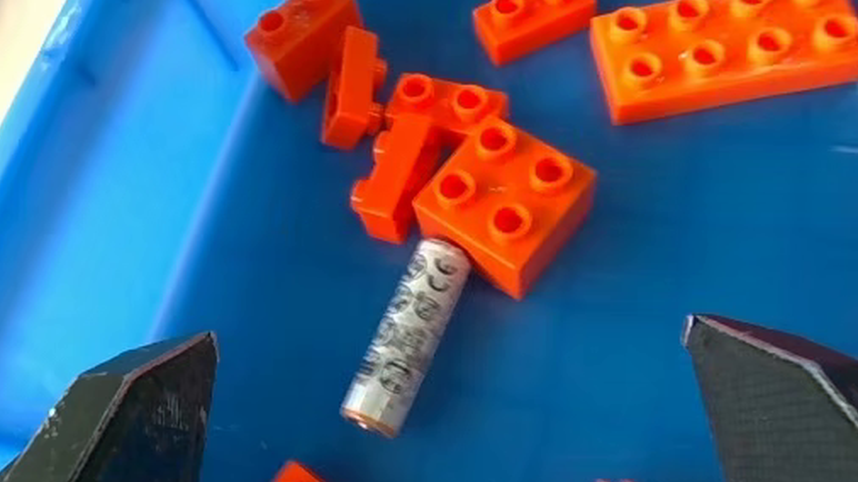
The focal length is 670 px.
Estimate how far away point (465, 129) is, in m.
0.164
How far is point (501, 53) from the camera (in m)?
0.175
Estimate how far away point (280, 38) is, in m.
0.173
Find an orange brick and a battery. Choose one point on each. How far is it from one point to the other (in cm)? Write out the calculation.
Orange brick: at (757, 39), depth ≈ 15.4 cm
Battery: at (402, 348), depth ≈ 14.3 cm
Gap in the image plane ≈ 10.9 cm
Depth gap = 15.4 − 14.3 = 1.1 cm
Distance = √(gap in the image plane² + depth gap²) = √(10.9² + 1.1²) = 11.0 cm
